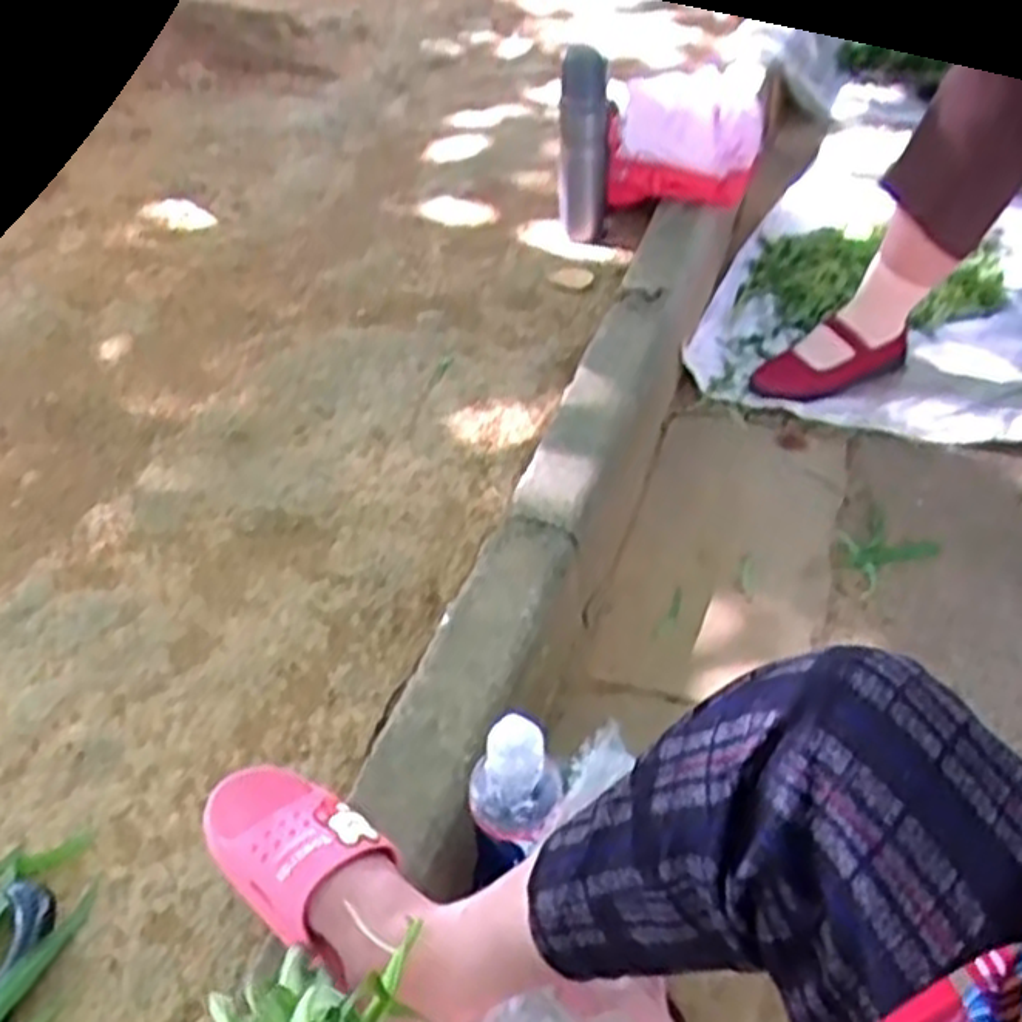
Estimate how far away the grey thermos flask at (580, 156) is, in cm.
144.0
